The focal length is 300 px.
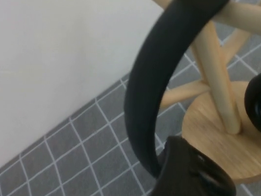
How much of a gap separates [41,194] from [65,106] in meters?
0.127

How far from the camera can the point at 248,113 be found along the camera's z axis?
0.294 metres

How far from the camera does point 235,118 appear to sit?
11.58 inches

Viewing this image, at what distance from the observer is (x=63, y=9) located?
344 mm

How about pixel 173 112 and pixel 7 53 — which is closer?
pixel 7 53

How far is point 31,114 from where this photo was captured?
432 mm

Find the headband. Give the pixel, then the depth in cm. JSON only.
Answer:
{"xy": [158, 77], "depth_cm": 14.2}

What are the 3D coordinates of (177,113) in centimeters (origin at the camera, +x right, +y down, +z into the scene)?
(6.1, 2.0, 38.5)

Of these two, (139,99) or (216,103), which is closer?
(139,99)

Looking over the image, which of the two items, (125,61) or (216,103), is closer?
(216,103)

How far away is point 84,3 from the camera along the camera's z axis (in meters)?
0.351

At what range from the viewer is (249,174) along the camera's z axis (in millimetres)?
291

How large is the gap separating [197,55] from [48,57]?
223mm

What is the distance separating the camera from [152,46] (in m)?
0.146

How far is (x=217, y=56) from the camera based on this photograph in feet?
0.706

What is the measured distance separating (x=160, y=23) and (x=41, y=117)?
337 mm

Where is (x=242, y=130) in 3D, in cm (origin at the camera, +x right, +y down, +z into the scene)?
(11.9, 3.4, 31.6)

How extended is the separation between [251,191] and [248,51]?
0.180 m
